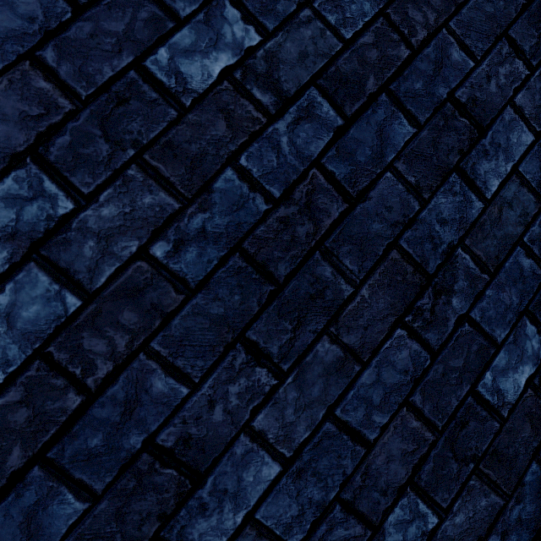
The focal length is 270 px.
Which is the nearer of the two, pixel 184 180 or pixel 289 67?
pixel 184 180

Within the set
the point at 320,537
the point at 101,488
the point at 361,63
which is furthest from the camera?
the point at 361,63

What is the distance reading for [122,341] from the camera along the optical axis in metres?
0.74

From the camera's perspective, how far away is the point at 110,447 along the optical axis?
28.6 inches

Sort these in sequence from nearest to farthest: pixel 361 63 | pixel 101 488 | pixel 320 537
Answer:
1. pixel 101 488
2. pixel 320 537
3. pixel 361 63

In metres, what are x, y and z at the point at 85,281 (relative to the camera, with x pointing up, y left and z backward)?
(-0.03, 0.50, -0.73)

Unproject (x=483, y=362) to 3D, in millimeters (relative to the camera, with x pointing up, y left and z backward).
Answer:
(-328, -759, -966)

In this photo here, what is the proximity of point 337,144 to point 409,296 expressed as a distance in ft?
1.84

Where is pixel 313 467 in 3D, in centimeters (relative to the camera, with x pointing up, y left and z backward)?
(-61, -13, -83)

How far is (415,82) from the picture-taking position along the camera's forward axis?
0.95 m

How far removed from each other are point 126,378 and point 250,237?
0.52 meters

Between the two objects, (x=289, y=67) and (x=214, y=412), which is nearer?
(x=214, y=412)

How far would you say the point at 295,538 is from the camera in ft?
2.67

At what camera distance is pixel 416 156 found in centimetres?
94

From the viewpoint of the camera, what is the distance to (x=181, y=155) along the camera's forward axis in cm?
79

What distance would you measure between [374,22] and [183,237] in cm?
98

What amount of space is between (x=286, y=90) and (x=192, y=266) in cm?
63

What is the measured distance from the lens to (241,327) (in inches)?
31.7

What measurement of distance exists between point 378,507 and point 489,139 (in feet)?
4.40

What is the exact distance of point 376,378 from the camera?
0.88m

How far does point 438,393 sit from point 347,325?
1.35 feet

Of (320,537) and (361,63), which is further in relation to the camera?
(361,63)

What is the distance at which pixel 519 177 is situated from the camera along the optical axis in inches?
40.4
